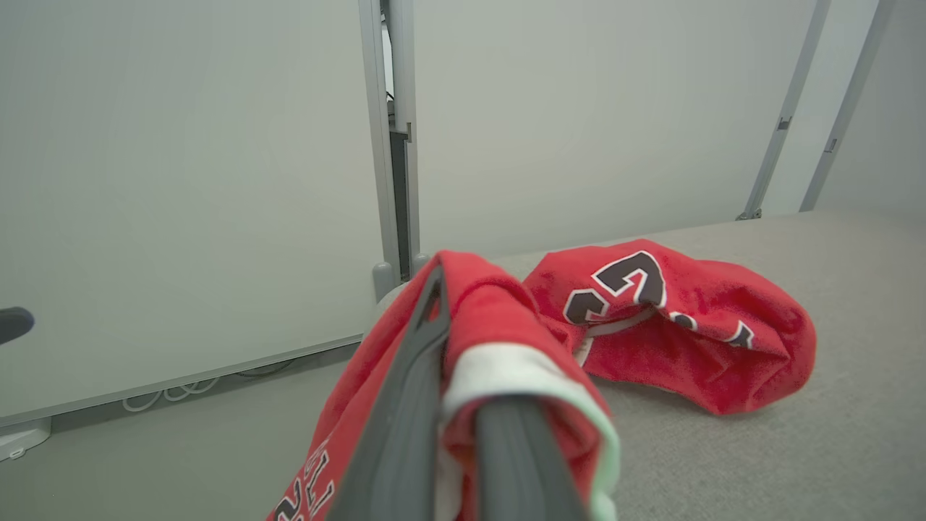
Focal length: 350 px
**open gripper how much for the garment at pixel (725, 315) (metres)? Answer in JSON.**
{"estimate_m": 0.090}

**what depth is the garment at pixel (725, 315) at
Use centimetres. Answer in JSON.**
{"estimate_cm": 21.4}

